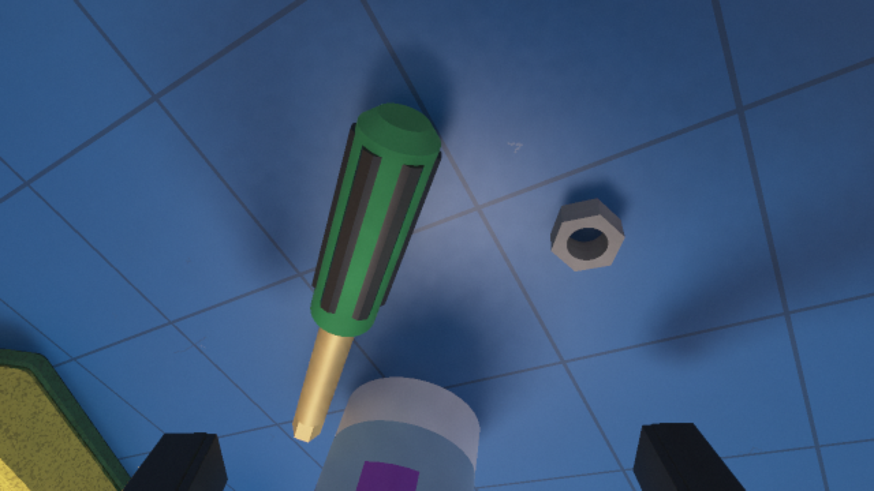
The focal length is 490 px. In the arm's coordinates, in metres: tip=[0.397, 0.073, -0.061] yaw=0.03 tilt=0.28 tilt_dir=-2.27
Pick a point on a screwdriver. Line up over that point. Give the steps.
Screwdriver: pixel (365, 242)
Where the gripper would land: (451, 347)
Gap right in the image ≈ -0.016 m
Gap up in the image ≈ 0.045 m
Image right, in the arm's axes = (cos(yaw), sin(yaw)) = (cos(0.03), sin(0.03)) = (1.000, 0.030)
Image up, in the arm's axes = (-sin(yaw), cos(yaw)) = (-0.030, 1.000)
Move = gap right × image right + gap up × image up = -0.016 × (1.000, 0.030) + 0.045 × (-0.030, 1.000) = (-0.017, 0.045) m
Goal = tip + move = (0.397, 0.073) + (-0.017, 0.045) = (0.380, 0.118) m
Distance to move = √((-0.017)² + 0.045²) = 0.048 m
Lined up before the move (within 0.02 m)? 0.048 ≥ 0.02, so no
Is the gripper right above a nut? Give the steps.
Nut: pixel (586, 250)
Where the gripper would land: (451, 347)
Gap right in the image ≈ 0.029 m
Gap up in the image ≈ 0.039 m
Image right, in the arm's axes = (cos(yaw), sin(yaw)) = (cos(0.03), sin(0.03)) = (1.000, 0.030)
Image up, in the arm's axes = (-sin(yaw), cos(yaw)) = (-0.030, 1.000)
Move = gap right × image right + gap up × image up = 0.029 × (1.000, 0.030) + 0.039 × (-0.030, 1.000) = (0.028, 0.040) m
Goal = tip + move = (0.397, 0.073) + (0.028, 0.040) = (0.425, 0.113) m
Distance to move = √(0.028² + 0.040²) = 0.049 m
Lined up (within 0.02 m)? 0.049 ≥ 0.02, so no
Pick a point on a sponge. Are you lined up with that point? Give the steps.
Sponge: pixel (49, 433)
Where the gripper would land: (451, 347)
Gap right in the image ≈ -0.141 m
Gap up in the image ≈ -0.054 m
Image right, in the arm's axes = (cos(yaw), sin(yaw)) = (cos(0.03), sin(0.03)) = (1.000, 0.030)
Image up, in the arm's axes = (-sin(yaw), cos(yaw)) = (-0.030, 1.000)
Move = gap right × image right + gap up × image up = -0.141 × (1.000, 0.030) + (-0.054) × (-0.030, 1.000) = (-0.139, -0.058) m
Goal = tip + move = (0.397, 0.073) + (-0.139, -0.058) = (0.258, 0.015) m
Distance to move = √((-0.139)² + (-0.058)²) = 0.151 m
Lined up (within 0.02 m)? 0.151 ≥ 0.02, so no
